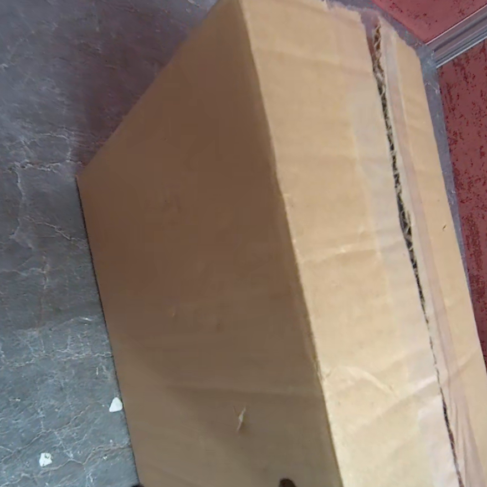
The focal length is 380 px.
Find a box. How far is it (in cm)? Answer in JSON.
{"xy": [295, 334], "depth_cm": 12.1}
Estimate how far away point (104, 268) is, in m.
0.233
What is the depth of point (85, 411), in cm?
23.2
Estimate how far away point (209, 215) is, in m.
0.145
